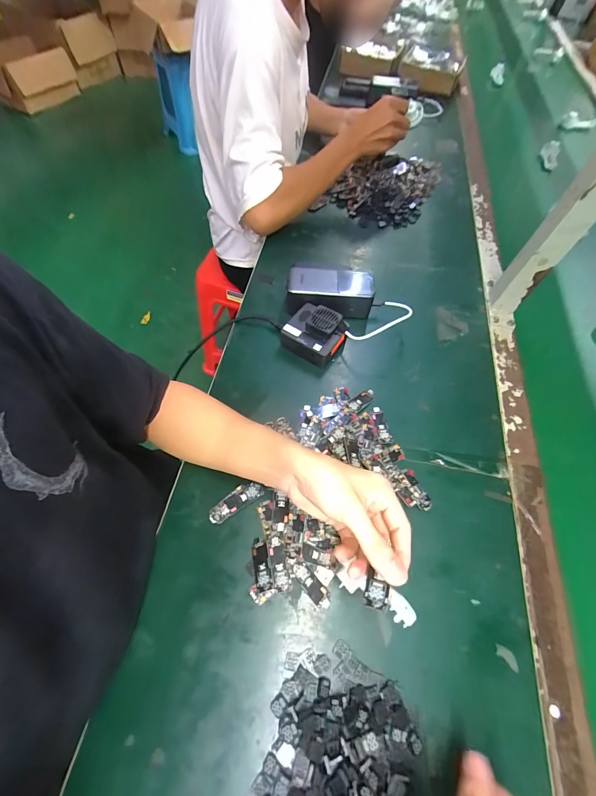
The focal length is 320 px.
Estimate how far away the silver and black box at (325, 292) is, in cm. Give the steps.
Edges: (286, 289), (374, 295)
True size: about 13.8 cm
Size in pixels = sqrt((374 - 286)^2 + (295 - 289)^2) = 88 px
Depth = focal length * true size / size in pixels = 320 * 13.8 / 88 = 50.2 cm
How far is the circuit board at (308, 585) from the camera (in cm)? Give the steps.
Edges: (293, 563), (328, 605)
True size: about 5.6 cm
Size in pixels = sqrt((328 - 293)^2 + (605 - 563)^2) = 55 px
Depth = focal length * true size / size in pixels = 320 * 5.6 / 55 = 32.6 cm
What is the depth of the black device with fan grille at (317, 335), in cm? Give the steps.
Edges: (283, 324), (335, 355)
True size: about 8.8 cm
Size in pixels = sqrt((335 - 283)^2 + (355 - 324)^2) = 61 px
Depth = focal length * true size / size in pixels = 320 * 8.8 / 61 = 46.2 cm
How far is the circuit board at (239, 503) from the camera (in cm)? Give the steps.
Edges: (209, 520), (261, 485)
True size: about 7.2 cm
Size in pixels = sqrt((261 - 209)^2 + (520 - 485)^2) = 63 px
Depth = focal length * true size / size in pixels = 320 * 7.2 / 63 = 36.6 cm
